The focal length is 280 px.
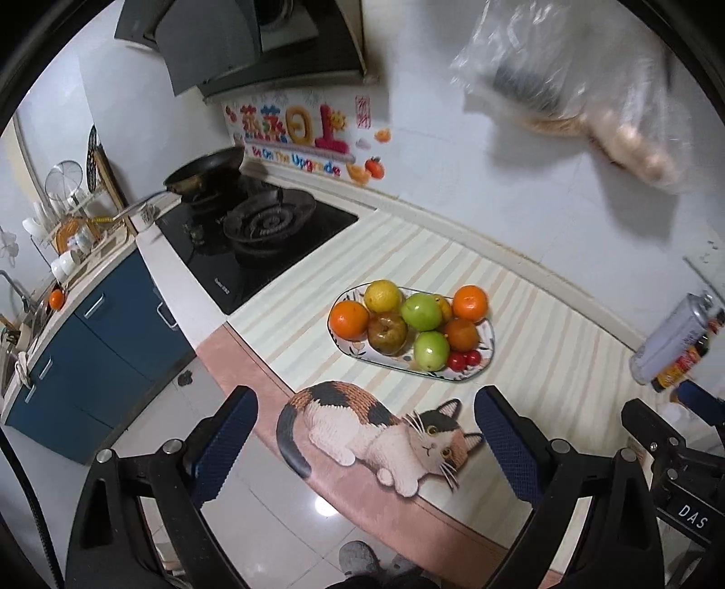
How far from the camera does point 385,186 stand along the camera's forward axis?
26.10 inches

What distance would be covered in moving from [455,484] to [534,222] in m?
0.481

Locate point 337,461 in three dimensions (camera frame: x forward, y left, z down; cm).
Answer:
(34.8, 3.8, 21.4)

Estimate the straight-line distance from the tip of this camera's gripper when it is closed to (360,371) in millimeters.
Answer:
311

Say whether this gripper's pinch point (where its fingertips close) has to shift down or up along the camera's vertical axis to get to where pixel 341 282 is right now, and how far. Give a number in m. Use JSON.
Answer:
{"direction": "up", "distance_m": 0.085}

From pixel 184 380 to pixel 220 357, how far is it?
43.89 inches

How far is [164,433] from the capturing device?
105.9cm

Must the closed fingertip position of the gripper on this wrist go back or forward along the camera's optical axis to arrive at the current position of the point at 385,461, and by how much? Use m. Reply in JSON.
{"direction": "forward", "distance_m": 0.214}

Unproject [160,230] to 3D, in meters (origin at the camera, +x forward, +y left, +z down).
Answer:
(0.770, 0.728, -0.278)

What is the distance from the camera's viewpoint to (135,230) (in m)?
0.791

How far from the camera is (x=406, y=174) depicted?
1.940 feet

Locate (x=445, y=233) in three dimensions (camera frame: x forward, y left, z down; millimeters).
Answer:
(620, -191, -177)

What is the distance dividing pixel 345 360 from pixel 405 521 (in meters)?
0.268

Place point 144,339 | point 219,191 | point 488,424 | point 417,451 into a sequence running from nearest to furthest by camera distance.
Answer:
point 488,424 → point 417,451 → point 219,191 → point 144,339

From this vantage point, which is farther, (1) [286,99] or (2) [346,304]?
(1) [286,99]

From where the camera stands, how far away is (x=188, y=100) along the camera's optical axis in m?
0.703

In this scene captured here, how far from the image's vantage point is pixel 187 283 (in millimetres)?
584

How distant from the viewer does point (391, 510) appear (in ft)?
0.981

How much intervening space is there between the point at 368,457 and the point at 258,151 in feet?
3.525

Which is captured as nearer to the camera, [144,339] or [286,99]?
[286,99]

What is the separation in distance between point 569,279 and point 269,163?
102.8 centimetres

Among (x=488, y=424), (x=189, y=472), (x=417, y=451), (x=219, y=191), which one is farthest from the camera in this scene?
(x=219, y=191)

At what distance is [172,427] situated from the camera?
3.563 ft

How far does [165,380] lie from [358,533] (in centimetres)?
123.7

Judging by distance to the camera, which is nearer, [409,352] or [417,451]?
[417,451]

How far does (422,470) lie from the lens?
1.091 feet

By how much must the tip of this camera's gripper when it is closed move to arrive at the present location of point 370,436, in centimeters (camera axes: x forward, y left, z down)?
(23.9, -0.9, 14.9)
